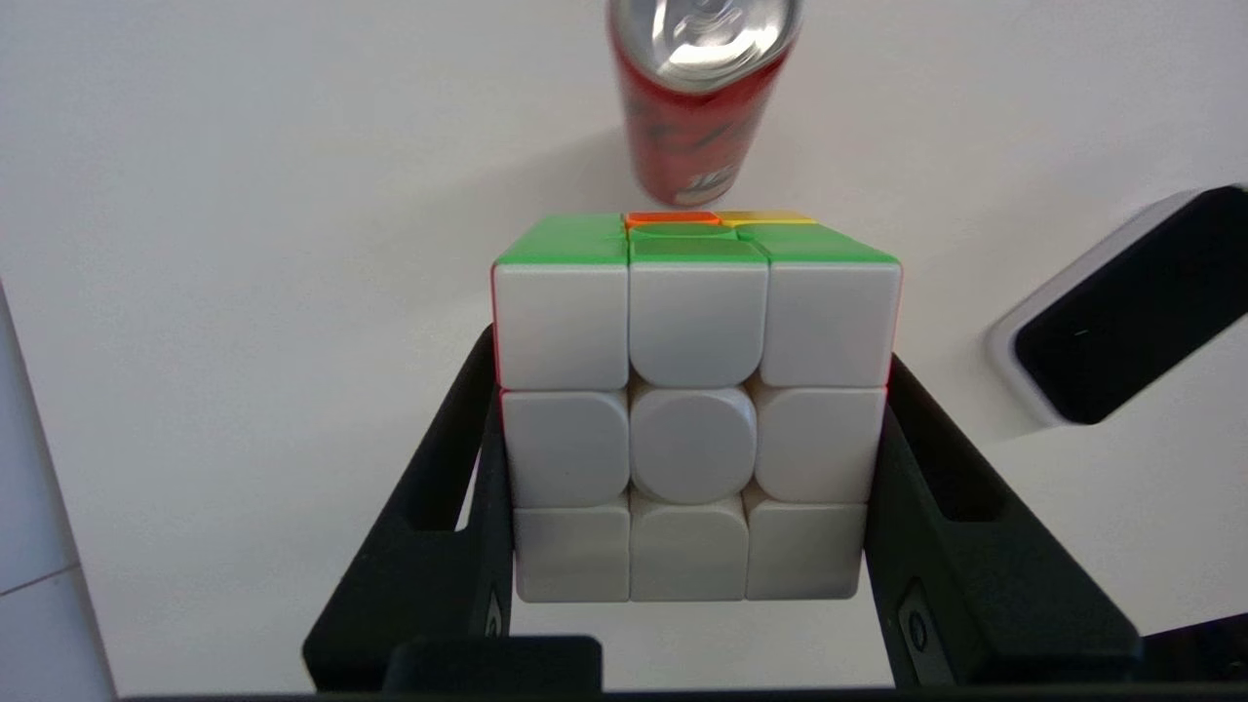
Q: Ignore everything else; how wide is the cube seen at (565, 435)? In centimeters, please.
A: It's about 2 centimeters across.
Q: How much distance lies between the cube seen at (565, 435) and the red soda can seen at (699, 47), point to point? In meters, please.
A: Somewhere around 0.14 meters.
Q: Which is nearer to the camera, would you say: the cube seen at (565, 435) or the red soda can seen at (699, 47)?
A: The closer one is the cube.
